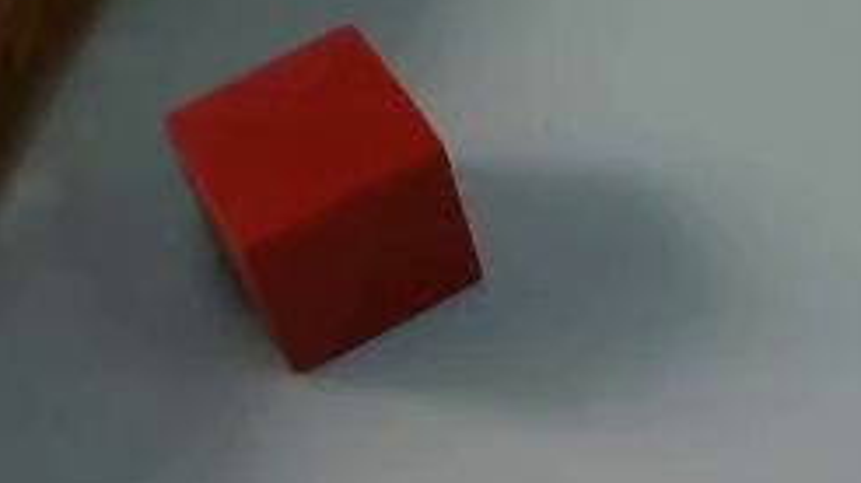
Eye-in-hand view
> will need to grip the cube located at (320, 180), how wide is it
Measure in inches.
roughly 2in
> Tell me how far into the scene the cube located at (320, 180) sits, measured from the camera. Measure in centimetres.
The cube located at (320, 180) sits about 46cm away.
